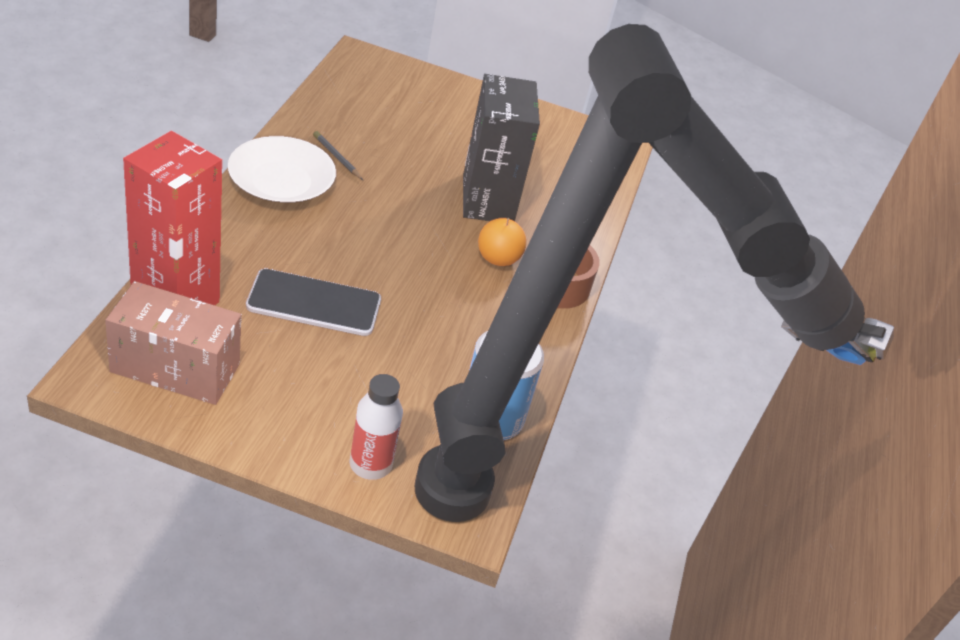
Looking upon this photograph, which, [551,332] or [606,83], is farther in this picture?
[551,332]

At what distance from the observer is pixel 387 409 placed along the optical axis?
3.542ft

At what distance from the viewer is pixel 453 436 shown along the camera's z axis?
1.042 m

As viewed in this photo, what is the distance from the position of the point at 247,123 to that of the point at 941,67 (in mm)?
2176

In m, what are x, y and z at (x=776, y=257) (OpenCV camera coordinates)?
(0.245, -0.052, 0.910)

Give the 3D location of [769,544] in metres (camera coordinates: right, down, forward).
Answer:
(0.420, 0.325, 1.594)

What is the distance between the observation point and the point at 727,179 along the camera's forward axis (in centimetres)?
86.2

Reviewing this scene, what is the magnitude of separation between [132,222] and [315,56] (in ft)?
7.820

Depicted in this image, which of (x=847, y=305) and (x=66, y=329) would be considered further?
(x=66, y=329)

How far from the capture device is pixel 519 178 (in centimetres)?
143.3

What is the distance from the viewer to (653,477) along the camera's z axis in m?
2.459

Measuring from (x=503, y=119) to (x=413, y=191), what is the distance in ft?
0.633

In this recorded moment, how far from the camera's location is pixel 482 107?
4.603 feet

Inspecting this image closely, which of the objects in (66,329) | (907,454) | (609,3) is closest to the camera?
(907,454)

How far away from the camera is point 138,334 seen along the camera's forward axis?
1.131m

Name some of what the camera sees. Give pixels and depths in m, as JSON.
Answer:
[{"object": "box", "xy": [500, 148], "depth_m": 1.400}, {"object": "bottle", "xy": [377, 428], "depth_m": 1.087}]

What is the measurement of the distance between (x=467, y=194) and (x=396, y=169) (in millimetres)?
132

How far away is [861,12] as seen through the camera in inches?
140.93
